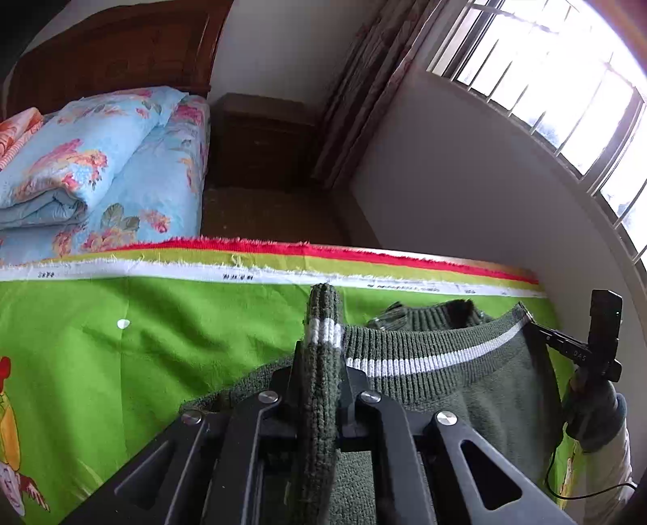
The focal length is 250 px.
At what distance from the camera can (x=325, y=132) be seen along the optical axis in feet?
3.622

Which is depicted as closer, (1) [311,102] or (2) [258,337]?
(2) [258,337]

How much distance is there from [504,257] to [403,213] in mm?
482

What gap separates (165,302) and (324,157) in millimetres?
1203

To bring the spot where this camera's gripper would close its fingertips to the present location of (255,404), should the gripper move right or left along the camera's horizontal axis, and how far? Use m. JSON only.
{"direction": "left", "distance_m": 0.020}

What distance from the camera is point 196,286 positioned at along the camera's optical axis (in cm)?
16.7

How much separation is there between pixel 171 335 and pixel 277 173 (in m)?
1.227

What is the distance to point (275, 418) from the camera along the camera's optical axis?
0.072 meters

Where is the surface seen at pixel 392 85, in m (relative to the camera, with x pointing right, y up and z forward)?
(0.321, 0.856, 0.799)

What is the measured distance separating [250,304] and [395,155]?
1.047 meters

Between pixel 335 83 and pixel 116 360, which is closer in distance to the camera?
pixel 116 360

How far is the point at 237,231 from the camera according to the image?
1.032m

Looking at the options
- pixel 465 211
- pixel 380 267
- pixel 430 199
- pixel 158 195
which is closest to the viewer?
pixel 380 267

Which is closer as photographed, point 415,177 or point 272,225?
point 415,177

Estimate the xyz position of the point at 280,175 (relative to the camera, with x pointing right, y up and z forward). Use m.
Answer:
(-0.207, 0.559, 1.221)

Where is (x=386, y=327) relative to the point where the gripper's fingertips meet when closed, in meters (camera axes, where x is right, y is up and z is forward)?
(0.050, 0.000, 0.049)

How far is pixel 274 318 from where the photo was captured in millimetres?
174

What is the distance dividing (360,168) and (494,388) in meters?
1.224

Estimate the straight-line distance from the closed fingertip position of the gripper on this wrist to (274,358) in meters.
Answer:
0.040

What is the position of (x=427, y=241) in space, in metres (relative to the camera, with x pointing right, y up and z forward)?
(0.412, 0.152, 0.878)

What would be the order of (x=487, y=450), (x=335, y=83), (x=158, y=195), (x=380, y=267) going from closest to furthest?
(x=487, y=450), (x=380, y=267), (x=158, y=195), (x=335, y=83)

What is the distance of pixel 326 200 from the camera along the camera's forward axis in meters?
1.345

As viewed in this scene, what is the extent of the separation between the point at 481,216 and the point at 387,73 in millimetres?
715

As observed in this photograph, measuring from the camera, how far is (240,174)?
114.0 cm

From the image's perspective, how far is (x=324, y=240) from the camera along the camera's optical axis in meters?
1.186

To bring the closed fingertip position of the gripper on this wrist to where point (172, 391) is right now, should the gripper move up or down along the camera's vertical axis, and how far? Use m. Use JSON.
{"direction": "down", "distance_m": 0.033}

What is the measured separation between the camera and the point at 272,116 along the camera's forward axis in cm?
93.8
